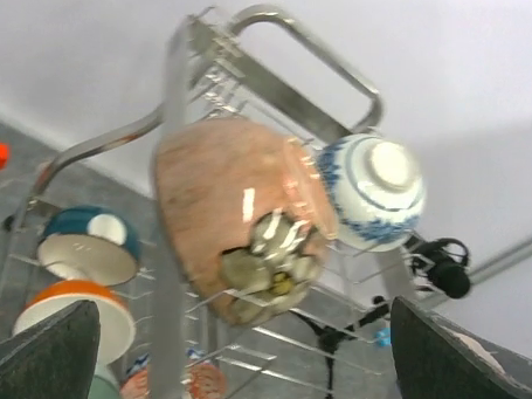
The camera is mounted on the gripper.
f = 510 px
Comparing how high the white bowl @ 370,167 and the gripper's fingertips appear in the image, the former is higher.
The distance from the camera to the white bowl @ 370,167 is 17.0 in.
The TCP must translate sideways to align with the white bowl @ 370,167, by 4.2 in right.
